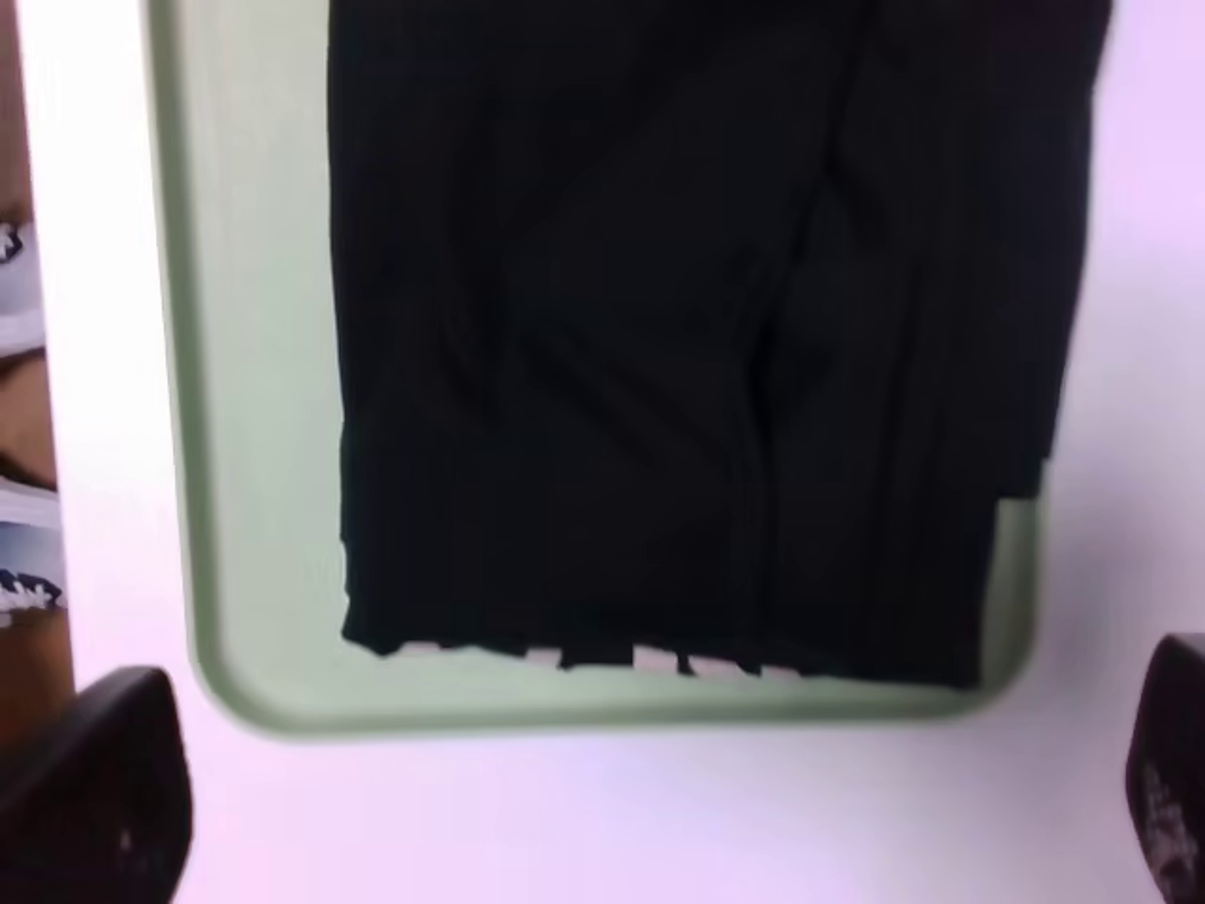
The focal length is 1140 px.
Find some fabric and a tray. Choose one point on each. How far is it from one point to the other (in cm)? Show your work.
Fabric: pixel (708, 277), depth: about 35.1 cm
Tray: pixel (236, 64), depth: about 34.5 cm
Difference across the image: about 15.5 cm
Depth difference = 35.1 - 34.5 = 0.6 cm
Straight-line distance = sqrt(difference across the image^2 + depth difference^2) = sqrt(15.5^2 + 0.6^2) = 15.5 cm
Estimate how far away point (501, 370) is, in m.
0.35
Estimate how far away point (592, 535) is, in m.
0.36
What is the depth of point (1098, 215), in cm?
36.2
